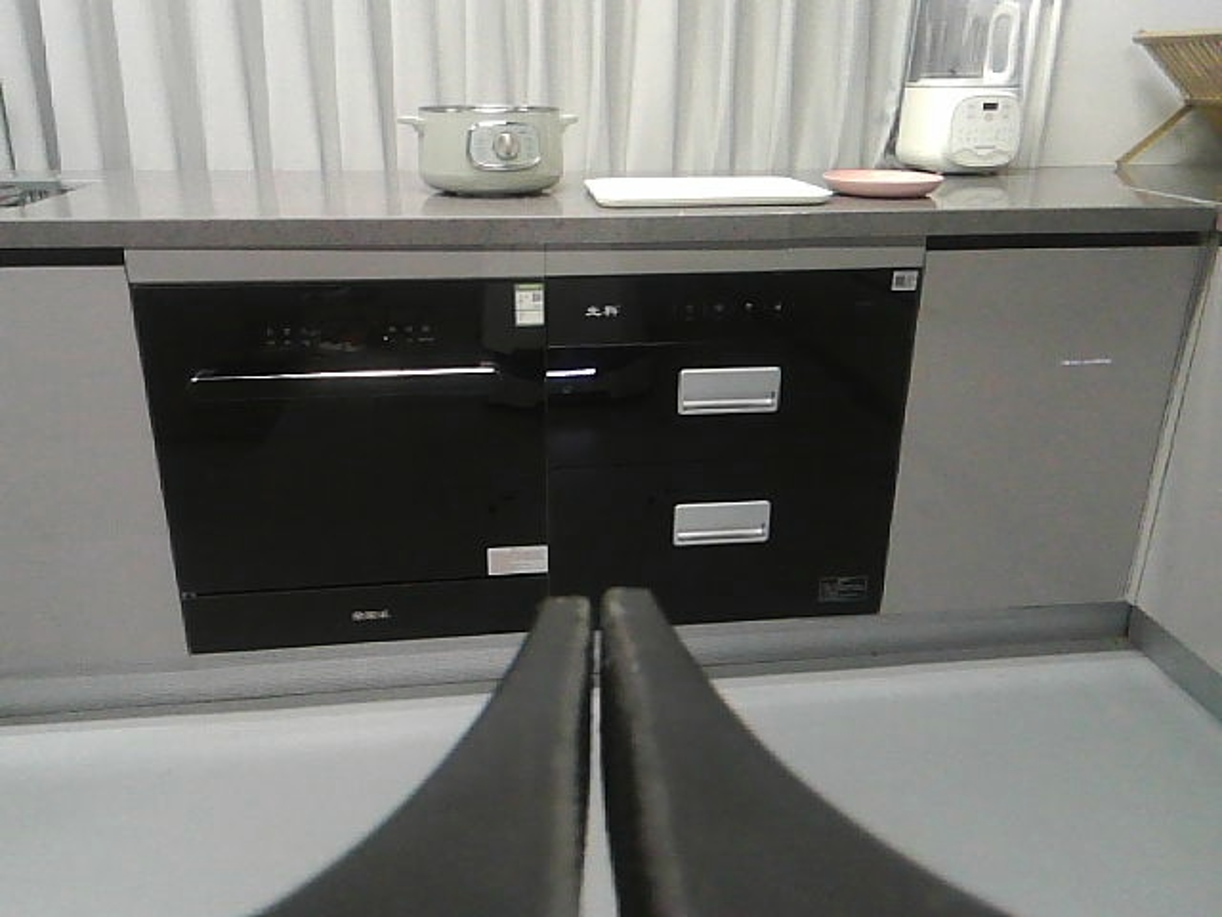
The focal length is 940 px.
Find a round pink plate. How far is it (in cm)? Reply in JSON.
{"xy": [881, 184], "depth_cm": 154.7}
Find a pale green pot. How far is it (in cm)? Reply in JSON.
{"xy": [489, 148], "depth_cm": 148.6}
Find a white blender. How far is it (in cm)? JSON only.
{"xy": [961, 94], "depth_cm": 178.7}
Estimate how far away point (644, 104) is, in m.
1.924
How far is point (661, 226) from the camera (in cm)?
138.3
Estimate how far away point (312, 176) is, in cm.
180.5
